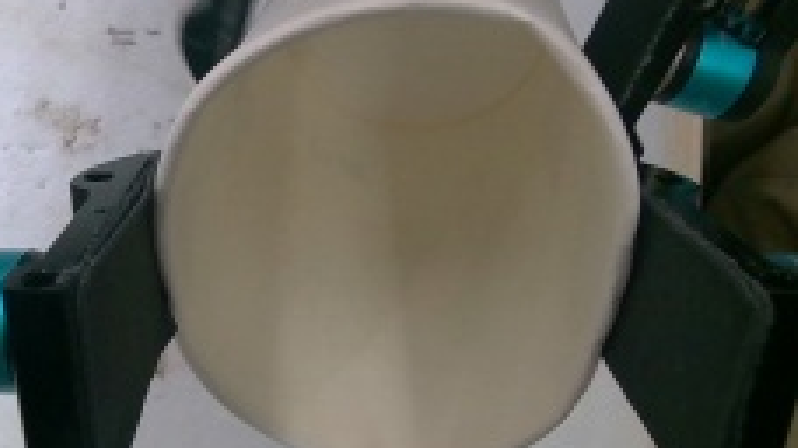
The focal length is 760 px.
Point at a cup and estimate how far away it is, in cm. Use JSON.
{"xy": [397, 176], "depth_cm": 14.9}
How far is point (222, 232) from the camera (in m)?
0.11
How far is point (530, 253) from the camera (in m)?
0.11
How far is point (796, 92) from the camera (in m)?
0.33
